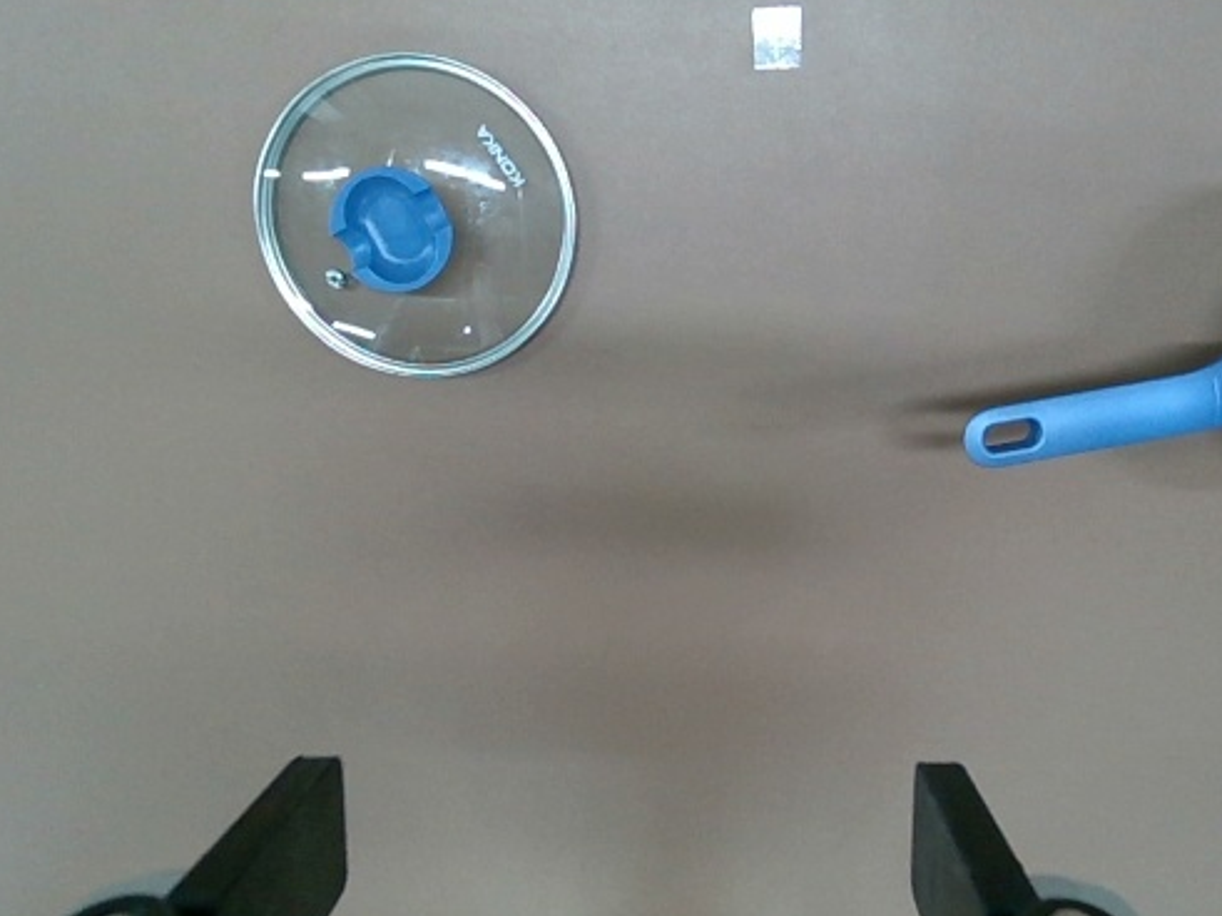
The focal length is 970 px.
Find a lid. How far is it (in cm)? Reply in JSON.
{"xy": [414, 187], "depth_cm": 46.6}
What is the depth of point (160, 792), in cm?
61.8
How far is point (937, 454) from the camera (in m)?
0.560
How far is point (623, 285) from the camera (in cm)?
53.4
